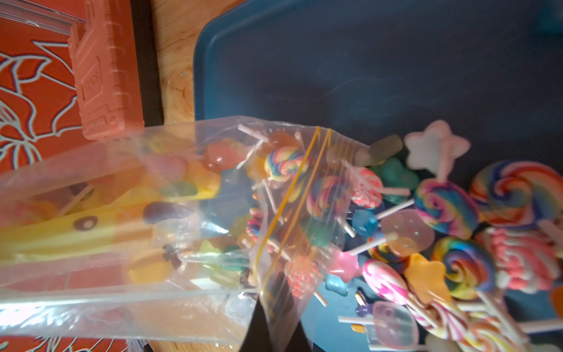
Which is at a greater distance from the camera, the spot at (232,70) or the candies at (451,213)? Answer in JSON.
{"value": "spot at (232,70)"}
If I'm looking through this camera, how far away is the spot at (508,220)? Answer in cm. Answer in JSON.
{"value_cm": 7.9}
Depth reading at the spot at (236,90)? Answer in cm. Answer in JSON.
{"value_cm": 19.2}
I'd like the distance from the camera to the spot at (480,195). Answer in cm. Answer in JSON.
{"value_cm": 8.5}
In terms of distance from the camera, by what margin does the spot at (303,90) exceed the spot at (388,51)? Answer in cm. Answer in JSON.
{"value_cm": 3.6}
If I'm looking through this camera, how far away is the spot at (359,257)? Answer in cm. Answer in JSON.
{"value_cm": 11.3}
